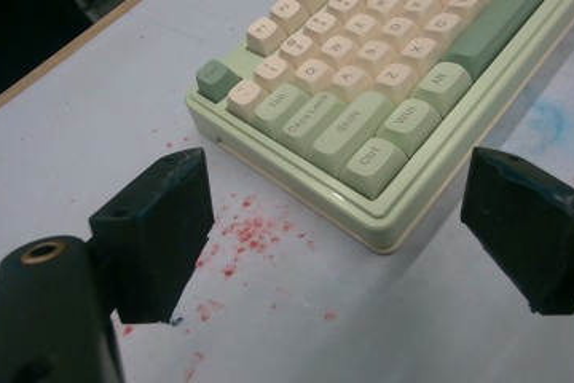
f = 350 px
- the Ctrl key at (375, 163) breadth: 2.2 cm
